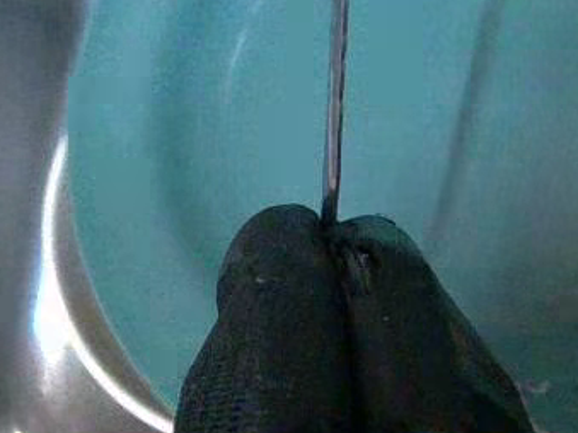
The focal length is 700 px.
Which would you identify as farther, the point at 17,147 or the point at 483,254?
the point at 17,147

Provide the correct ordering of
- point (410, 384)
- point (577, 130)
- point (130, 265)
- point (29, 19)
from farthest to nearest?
point (29, 19), point (130, 265), point (577, 130), point (410, 384)

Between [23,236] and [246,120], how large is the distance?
0.166m

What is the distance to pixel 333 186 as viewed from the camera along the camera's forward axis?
10.6 cm

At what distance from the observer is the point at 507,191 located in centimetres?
16.2

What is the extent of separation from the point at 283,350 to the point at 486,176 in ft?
0.378

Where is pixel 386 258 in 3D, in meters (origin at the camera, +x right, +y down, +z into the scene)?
(0.011, 0.005, 0.078)

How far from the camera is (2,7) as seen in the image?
0.316 m

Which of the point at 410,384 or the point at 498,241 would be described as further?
the point at 498,241

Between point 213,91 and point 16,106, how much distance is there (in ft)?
0.490

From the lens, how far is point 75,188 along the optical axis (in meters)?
0.211

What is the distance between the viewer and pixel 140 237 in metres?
0.204

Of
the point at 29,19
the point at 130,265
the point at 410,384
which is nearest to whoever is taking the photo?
the point at 410,384

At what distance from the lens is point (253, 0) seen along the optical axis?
0.750ft

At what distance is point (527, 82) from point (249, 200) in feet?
0.282

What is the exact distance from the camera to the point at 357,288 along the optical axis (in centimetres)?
7.5

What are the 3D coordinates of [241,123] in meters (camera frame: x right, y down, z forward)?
(-0.015, -0.030, 0.219)

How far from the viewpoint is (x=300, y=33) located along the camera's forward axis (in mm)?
218

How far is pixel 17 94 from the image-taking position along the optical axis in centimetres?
32.7

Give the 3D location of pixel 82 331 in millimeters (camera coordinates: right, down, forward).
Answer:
(-97, 54, 320)

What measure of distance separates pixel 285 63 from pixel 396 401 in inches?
6.69

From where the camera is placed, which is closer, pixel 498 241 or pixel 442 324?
pixel 442 324

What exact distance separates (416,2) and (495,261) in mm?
78
